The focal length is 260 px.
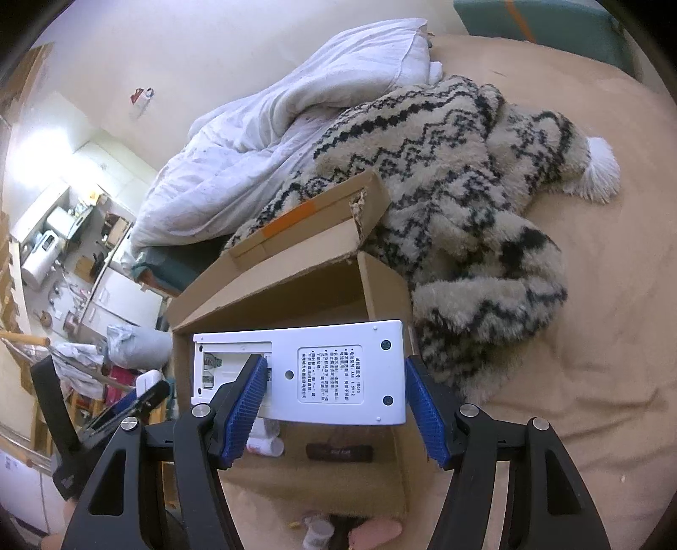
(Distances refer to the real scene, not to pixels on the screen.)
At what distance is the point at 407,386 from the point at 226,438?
7.3cm

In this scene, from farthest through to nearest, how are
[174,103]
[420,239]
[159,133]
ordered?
[159,133]
[174,103]
[420,239]

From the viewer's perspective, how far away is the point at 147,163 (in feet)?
4.268

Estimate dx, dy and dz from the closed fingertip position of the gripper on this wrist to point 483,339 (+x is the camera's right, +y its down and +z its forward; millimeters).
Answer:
(107, -3, 39)

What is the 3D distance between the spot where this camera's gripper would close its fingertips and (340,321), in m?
0.155

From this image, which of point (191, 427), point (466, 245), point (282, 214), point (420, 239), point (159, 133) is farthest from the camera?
point (159, 133)

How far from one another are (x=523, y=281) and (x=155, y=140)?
78.24 inches

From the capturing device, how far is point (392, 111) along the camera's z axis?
12.66 inches

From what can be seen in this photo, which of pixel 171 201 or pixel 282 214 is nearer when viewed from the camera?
pixel 282 214

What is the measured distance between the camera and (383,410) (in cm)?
9.8

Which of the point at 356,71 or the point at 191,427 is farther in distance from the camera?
the point at 356,71

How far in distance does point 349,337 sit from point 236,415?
59mm

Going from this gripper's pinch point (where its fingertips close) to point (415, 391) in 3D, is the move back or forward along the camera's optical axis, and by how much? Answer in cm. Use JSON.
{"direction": "back", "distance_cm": 3.6}

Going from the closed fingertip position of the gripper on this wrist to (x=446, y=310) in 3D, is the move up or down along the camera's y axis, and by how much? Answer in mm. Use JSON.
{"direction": "up", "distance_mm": 23}

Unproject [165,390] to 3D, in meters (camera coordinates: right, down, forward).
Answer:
(-0.183, 0.103, 0.221)

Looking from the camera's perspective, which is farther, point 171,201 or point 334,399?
point 171,201

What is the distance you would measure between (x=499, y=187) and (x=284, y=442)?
1.278 feet

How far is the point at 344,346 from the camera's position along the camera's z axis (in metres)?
0.113

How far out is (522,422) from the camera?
163 mm

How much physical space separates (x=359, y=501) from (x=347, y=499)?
1.3 cm

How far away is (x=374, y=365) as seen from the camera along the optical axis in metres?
0.106

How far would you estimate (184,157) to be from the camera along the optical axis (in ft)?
2.318

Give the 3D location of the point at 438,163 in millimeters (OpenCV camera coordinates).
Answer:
(116, -149, 256)

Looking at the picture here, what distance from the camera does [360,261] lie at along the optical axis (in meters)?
0.166

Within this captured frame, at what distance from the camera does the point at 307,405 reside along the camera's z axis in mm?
108

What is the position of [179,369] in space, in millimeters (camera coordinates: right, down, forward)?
(-207, 100, 287)

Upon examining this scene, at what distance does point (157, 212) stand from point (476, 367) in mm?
657
